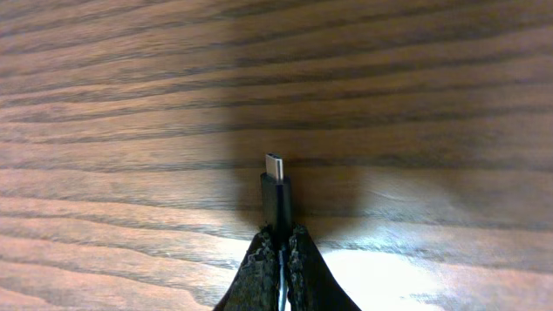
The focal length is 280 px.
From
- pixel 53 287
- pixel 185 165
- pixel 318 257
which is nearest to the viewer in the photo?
pixel 318 257

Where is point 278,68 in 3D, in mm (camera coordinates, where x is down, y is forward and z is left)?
(-25, 80, -1)

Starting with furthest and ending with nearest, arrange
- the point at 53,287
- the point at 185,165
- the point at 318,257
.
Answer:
the point at 53,287, the point at 185,165, the point at 318,257

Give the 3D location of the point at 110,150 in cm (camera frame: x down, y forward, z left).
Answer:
(-0.2, 9.9, 5.9)

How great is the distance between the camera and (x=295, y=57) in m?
0.079

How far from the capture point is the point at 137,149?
0.097 metres

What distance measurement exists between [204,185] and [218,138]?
18 mm

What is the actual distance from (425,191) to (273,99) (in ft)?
0.170

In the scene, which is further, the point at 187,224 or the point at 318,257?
the point at 187,224

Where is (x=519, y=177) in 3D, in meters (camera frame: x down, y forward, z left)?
(0.006, 0.077, -0.066)

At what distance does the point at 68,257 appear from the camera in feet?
0.394

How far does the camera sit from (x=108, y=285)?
0.395 ft

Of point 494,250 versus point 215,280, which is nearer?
point 494,250

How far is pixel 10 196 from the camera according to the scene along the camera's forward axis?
4.56 inches

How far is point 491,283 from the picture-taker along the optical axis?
8.7 centimetres

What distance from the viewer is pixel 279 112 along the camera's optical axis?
0.276ft

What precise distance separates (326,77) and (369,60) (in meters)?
0.012

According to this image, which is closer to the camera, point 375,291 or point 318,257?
point 318,257

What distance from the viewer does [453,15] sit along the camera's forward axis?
0.225 feet

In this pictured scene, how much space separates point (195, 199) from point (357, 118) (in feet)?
0.197

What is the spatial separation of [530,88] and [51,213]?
16.7 centimetres

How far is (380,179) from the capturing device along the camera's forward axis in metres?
0.084

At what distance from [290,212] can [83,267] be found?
98 mm
